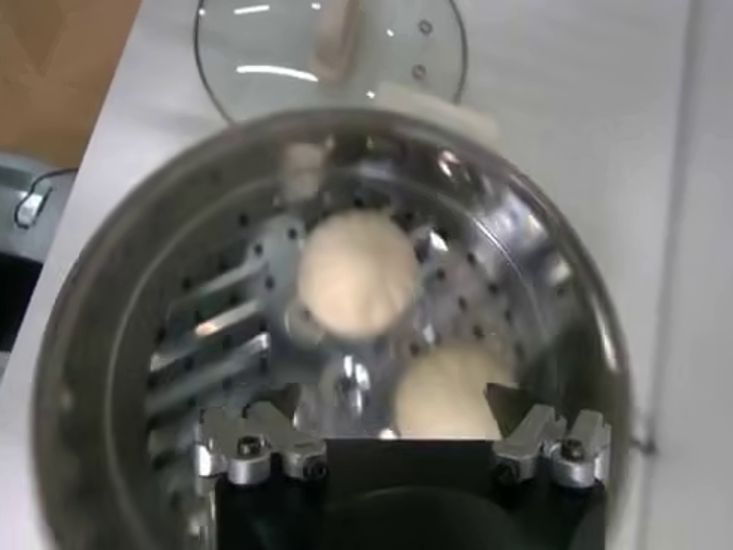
[request] Depth to pixel column 576, row 73, please.
[reply] 542mm
[request] distance camera pixel column 426, row 256
[reply] 333mm
[request] Please tell me whether pixel column 20, row 317 or pixel column 154, row 322 is farther from the camera.
[reply] pixel column 20, row 317
[request] Depth reading at pixel column 18, row 429?
[reply] 422mm
[request] Work out how far pixel column 560, row 467 is from the camera's viewpoint.
[reply] 145mm
[request] How far does pixel column 60, row 319 lie from the point of view of this shot?
[reply] 240mm
